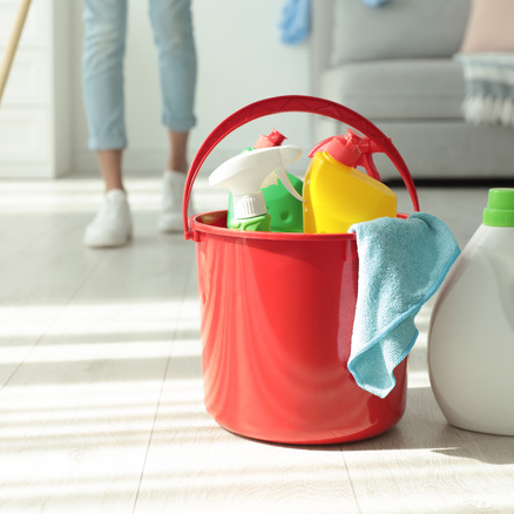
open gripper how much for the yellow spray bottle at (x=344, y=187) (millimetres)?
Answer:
That'd be about 108 millimetres.
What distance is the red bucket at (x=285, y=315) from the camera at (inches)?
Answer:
About 64.1 inches from the camera.
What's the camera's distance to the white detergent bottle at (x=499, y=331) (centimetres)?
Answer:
It's roughly 163.3 centimetres from the lens.
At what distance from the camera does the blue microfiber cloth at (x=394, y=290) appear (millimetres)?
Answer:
Around 1588 millimetres.
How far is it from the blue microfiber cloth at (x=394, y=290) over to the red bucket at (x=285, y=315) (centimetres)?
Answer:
About 12.8 centimetres.
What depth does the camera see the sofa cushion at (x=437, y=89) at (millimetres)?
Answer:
The camera is 4518 millimetres from the sofa cushion at (x=437, y=89).
